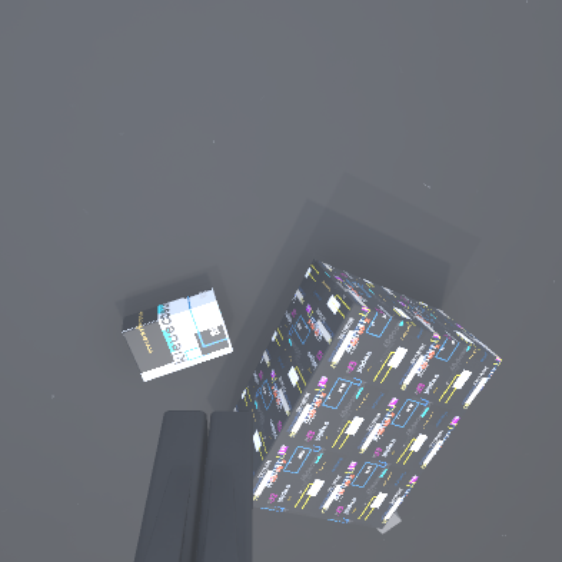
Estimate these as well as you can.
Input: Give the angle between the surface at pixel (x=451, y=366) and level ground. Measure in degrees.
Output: about 0°
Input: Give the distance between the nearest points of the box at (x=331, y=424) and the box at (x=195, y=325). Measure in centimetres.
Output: about 3.2 cm
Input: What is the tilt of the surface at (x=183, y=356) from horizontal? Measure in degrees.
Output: about 0°
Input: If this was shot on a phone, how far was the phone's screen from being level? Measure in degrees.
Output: about 28°
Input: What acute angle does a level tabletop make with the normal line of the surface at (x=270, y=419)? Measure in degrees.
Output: about 0°
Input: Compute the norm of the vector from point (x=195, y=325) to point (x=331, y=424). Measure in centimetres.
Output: about 10.8 cm
